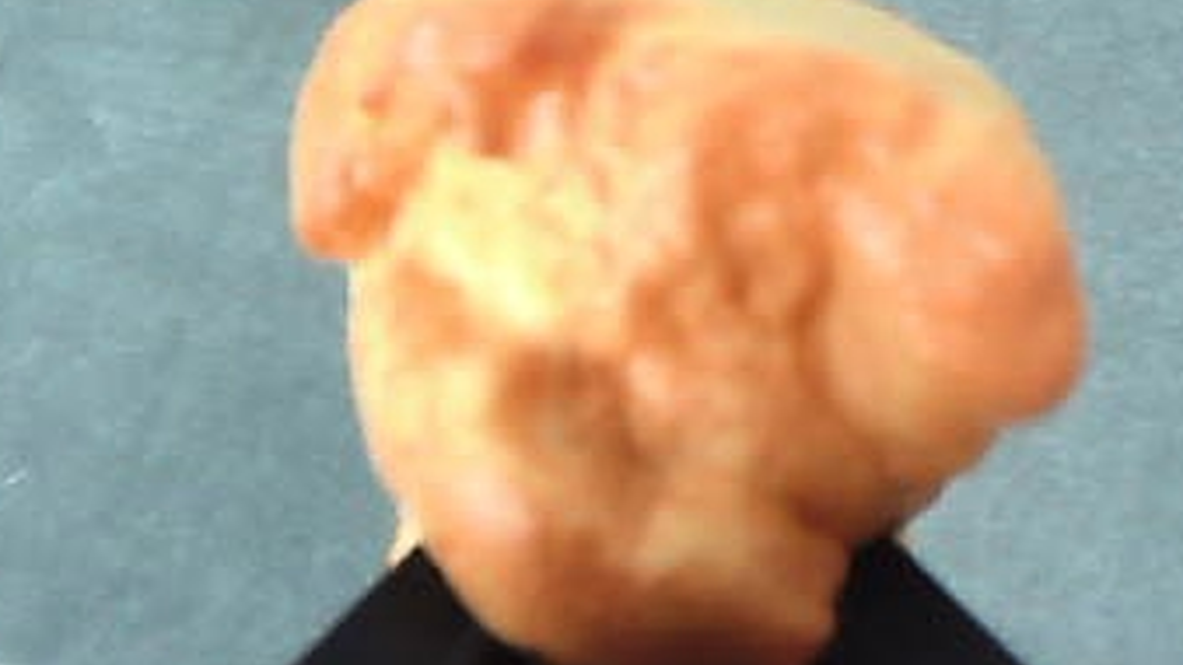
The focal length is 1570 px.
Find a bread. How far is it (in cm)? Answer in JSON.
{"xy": [701, 243], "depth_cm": 8.4}
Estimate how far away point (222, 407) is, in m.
0.39
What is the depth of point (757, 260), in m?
0.09
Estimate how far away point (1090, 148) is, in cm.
31.5
